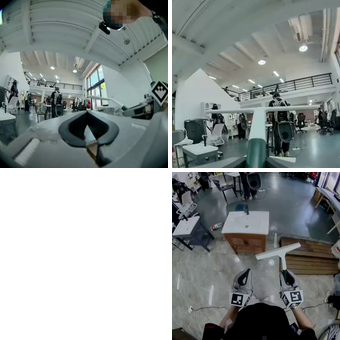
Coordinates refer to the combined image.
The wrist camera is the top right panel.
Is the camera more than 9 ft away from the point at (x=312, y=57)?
yes
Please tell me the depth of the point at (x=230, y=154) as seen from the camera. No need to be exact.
6 ft
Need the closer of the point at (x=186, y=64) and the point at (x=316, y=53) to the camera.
the point at (x=186, y=64)
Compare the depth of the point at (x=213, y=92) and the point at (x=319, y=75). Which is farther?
the point at (x=319, y=75)
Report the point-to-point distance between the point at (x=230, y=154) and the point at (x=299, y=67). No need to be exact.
22 ft
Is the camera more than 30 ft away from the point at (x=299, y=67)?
no
